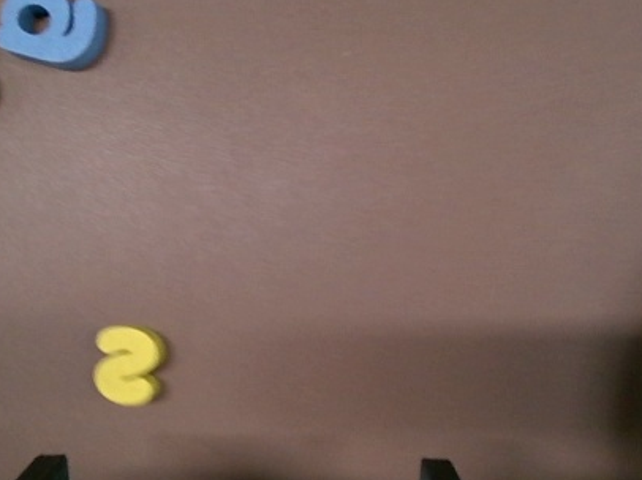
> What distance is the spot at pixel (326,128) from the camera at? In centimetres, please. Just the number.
19.6
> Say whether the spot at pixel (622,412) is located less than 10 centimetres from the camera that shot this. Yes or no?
No
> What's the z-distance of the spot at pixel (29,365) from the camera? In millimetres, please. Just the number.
202
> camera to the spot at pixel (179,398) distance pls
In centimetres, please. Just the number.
19.8
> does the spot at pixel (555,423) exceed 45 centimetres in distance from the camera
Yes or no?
No
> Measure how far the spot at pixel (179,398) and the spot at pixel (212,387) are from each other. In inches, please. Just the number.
0.5
